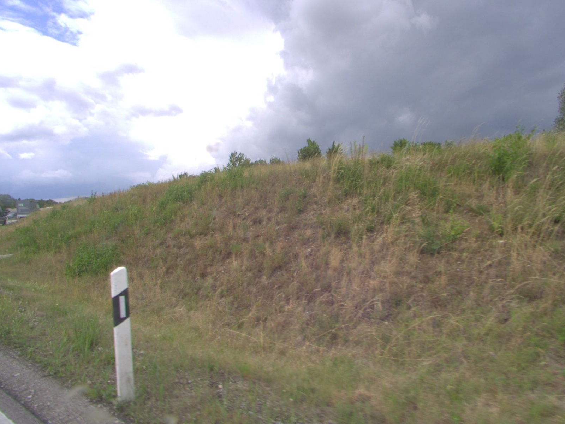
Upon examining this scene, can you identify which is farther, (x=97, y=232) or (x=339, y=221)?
(x=97, y=232)

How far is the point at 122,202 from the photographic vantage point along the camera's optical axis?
15.6 metres

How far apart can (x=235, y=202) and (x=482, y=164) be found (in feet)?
21.7

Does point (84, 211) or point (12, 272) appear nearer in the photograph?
point (12, 272)

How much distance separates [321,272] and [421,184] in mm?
2934

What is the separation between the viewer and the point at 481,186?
22.1ft

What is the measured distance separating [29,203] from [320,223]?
239 ft

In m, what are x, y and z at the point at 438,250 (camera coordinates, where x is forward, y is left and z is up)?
(5.57, -2.56, -0.60)

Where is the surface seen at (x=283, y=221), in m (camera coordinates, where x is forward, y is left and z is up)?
(8.52, -0.02, -0.22)

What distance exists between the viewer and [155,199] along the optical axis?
1395cm

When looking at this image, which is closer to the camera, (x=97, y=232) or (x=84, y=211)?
(x=97, y=232)

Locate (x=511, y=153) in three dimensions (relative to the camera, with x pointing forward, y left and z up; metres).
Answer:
(6.99, -4.73, 1.16)

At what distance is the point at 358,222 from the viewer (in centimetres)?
719

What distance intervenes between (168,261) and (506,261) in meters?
7.56

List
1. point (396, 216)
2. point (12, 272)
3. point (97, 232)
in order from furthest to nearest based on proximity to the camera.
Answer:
point (97, 232)
point (12, 272)
point (396, 216)

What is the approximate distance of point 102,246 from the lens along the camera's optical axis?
12124 millimetres

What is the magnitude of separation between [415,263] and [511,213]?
5.90ft

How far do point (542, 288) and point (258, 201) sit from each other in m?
6.88

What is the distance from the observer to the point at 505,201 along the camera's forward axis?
6140 mm

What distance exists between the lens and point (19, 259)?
13.0 m

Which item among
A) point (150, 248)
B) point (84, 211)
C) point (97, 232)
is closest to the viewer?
point (150, 248)

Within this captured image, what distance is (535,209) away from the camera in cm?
529

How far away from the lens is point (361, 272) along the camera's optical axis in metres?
6.01
